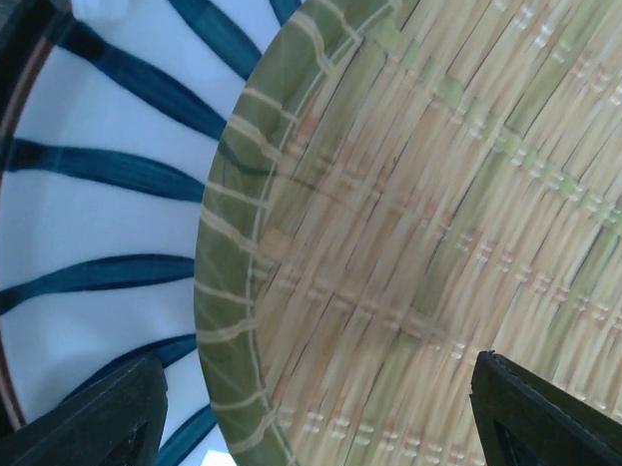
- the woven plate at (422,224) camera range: 9.8 centimeters
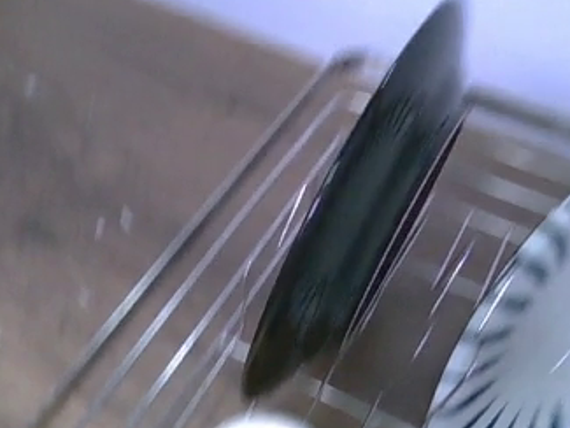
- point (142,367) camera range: 42.9 centimeters
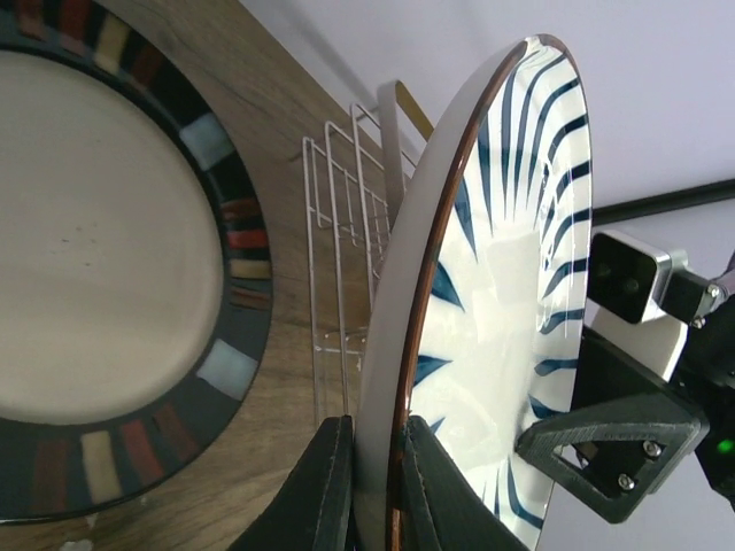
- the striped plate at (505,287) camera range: 16.1 centimeters
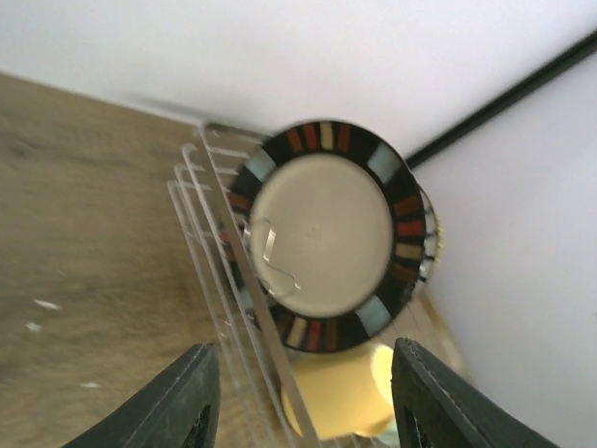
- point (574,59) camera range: 71.2 centimeters
